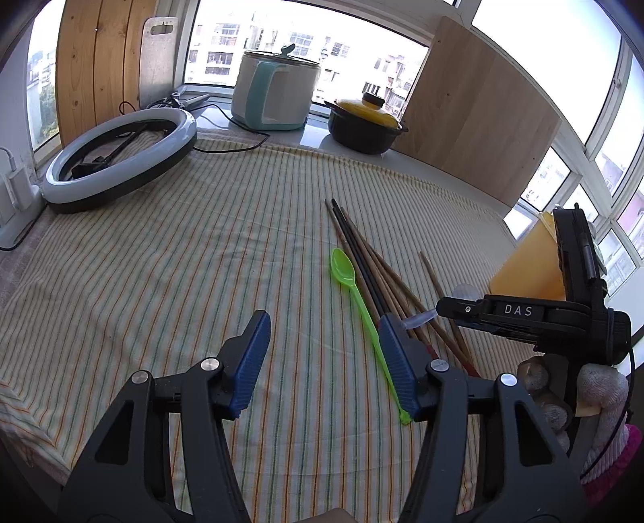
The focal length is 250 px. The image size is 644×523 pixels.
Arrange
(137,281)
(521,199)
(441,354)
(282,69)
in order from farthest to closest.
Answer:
(521,199) → (282,69) → (441,354) → (137,281)

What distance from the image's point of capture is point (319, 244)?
0.256 m

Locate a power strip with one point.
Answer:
(15, 223)

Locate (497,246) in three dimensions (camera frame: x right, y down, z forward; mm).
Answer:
(353, -17, 409)

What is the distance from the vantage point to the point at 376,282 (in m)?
0.238

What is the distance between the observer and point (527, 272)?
0.230 metres

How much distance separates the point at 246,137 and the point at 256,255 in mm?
267

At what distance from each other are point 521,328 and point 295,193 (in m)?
0.276

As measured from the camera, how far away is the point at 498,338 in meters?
0.244

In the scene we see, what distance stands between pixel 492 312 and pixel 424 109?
553 millimetres

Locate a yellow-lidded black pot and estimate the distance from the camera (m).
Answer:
(366, 124), 0.424 m

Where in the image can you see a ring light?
[116,157]

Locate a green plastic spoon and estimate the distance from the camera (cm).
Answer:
(354, 289), 21.7 cm

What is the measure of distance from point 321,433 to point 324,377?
0.043 m

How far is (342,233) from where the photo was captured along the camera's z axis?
273 mm

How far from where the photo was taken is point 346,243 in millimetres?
263

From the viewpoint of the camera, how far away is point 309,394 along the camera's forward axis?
152mm

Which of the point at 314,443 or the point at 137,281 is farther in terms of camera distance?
the point at 137,281

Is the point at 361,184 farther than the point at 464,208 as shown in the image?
No

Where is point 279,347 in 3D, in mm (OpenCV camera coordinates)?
(-32, 68, 170)

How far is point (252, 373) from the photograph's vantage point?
0.086 meters

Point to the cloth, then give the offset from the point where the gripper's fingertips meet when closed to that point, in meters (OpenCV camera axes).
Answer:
(181, 261), offset (-0.122, -0.029, 0.057)

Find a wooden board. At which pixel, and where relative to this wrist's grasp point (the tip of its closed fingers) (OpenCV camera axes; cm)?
[475,120], offset (41.3, -39.9, 37.2)
